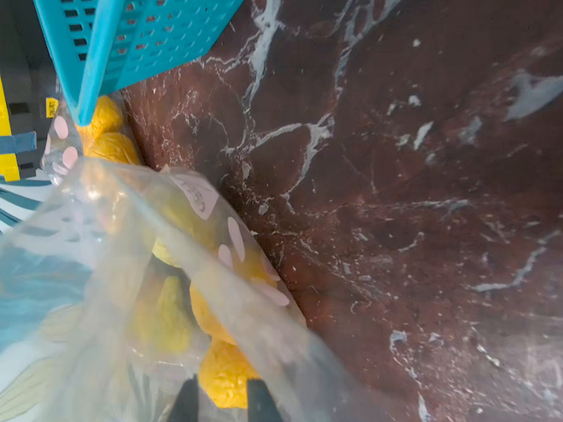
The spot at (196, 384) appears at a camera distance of 24.4 centimetres.
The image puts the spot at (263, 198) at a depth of 23.8 centimetres.
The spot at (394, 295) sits 18.2 centimetres from the camera.
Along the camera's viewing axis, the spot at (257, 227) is 25.1 centimetres out.
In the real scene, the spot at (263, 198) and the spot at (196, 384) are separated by 15.5 centimetres, point to point.
